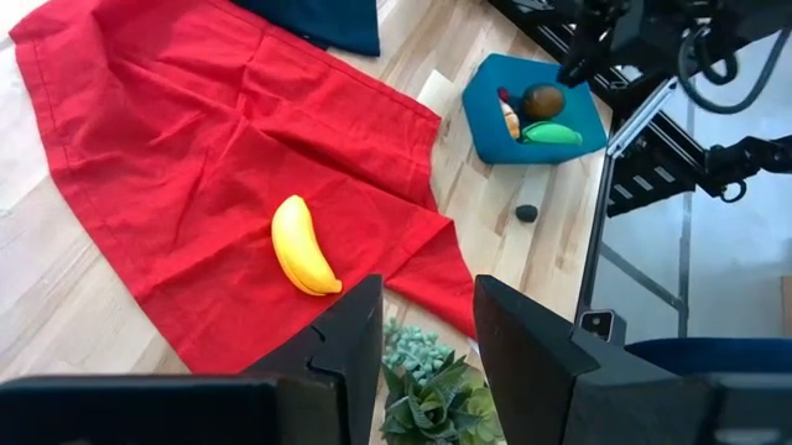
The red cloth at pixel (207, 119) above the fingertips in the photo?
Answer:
yes
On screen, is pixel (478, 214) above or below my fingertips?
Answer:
above
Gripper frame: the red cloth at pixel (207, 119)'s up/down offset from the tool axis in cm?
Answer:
up: 2.3
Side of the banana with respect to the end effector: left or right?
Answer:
left
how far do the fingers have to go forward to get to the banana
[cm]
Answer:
22.1
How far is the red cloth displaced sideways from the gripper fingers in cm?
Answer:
left: 18.6
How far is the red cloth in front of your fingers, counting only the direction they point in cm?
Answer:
28.0
